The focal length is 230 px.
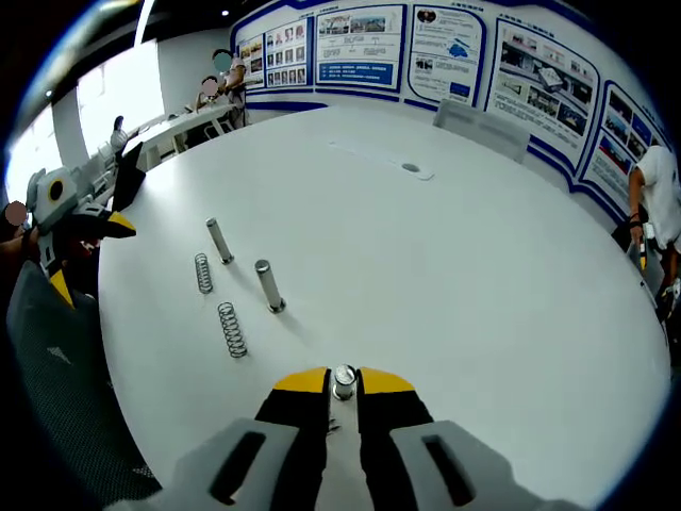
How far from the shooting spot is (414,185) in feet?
1.206

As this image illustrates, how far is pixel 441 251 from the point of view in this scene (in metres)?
0.257

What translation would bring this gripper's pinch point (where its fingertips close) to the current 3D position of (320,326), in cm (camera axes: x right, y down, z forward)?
(-2.5, -0.8, 6.4)

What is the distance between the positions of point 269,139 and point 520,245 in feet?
2.095

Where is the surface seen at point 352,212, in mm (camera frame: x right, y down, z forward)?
(11, -70, 301)

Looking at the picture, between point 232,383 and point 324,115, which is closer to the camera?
point 232,383

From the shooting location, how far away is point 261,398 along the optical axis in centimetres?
14.3

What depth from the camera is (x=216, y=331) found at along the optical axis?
0.581 ft

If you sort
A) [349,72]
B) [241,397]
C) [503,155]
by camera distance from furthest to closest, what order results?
[349,72]
[503,155]
[241,397]

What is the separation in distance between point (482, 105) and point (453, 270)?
77.29 inches

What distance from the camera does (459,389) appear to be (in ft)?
0.490

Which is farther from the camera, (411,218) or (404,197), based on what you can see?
(404,197)

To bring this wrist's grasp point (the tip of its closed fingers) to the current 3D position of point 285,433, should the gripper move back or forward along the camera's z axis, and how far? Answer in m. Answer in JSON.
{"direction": "back", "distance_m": 0.072}

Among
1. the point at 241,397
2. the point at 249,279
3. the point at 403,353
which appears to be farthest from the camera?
the point at 249,279

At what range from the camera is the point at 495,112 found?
1.220 metres

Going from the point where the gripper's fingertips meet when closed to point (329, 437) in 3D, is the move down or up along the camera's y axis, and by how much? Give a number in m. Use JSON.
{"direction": "down", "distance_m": 0.063}

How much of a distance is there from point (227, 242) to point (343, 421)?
9.37 inches

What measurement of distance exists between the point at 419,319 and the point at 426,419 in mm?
137

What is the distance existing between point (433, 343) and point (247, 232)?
0.249 metres

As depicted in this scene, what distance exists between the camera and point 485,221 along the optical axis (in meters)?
0.310

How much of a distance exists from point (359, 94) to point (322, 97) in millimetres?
545

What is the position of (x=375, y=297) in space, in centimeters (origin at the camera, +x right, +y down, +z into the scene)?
(2.9, 3.2, 21.1)

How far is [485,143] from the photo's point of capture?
2.252 ft

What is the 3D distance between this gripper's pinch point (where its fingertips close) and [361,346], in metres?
0.054

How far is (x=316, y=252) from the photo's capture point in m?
0.248

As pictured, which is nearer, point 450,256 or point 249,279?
point 249,279

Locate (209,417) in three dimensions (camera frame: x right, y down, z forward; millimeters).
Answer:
(-109, 123, 124)
